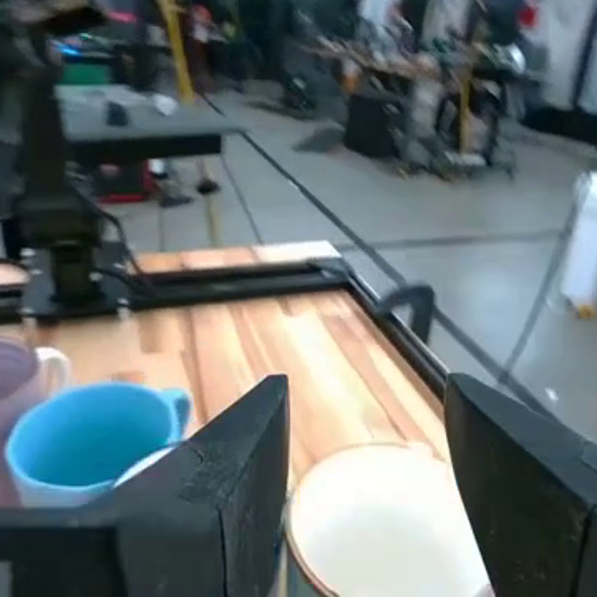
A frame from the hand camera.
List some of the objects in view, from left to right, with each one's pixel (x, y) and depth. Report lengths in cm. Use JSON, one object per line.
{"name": "blue mug", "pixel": [73, 446], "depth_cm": 33.5}
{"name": "white cup", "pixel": [370, 519], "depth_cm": 23.5}

